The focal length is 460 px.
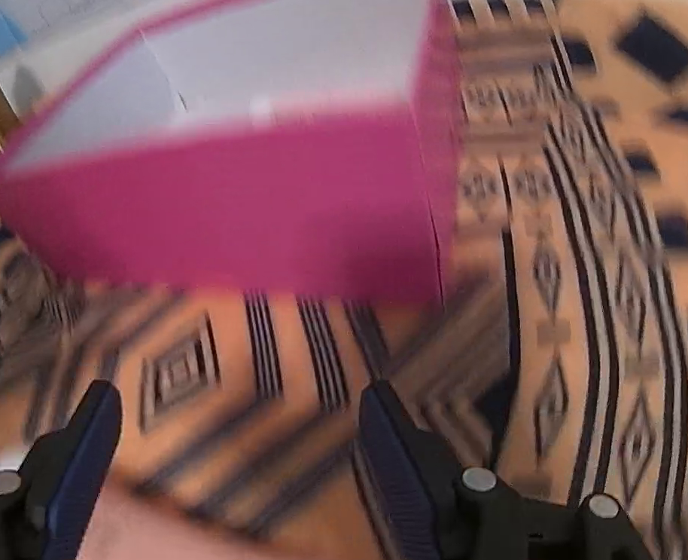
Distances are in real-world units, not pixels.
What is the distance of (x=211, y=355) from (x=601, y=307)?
19.2cm

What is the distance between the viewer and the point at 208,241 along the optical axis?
0.218 metres

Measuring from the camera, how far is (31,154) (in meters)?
0.281

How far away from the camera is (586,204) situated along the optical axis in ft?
0.757

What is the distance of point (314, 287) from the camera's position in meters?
0.226

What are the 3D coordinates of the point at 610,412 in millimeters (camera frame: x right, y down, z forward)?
(108, 51, 157)

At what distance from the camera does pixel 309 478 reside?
0.565 ft

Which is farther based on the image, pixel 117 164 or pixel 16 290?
pixel 16 290

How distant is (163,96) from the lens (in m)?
0.417

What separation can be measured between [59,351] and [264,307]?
14.3 centimetres

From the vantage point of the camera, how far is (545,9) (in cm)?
29.3

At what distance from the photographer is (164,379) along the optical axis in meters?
0.223

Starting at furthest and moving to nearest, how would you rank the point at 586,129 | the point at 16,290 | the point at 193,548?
the point at 16,290
the point at 586,129
the point at 193,548

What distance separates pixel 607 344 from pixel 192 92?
42.5 centimetres

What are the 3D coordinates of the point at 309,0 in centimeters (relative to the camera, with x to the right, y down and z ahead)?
(-1.7, -22.5, 32.7)

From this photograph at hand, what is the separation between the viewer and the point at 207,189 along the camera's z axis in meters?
0.187

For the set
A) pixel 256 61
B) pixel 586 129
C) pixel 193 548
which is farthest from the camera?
pixel 256 61

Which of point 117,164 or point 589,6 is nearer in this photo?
point 117,164

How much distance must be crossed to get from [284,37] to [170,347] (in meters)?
0.280

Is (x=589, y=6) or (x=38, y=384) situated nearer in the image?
(x=38, y=384)

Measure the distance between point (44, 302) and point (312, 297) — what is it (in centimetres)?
21.4

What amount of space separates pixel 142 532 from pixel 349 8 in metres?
0.372

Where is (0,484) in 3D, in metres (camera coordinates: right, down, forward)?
(-0.059, 0.038, 0.060)
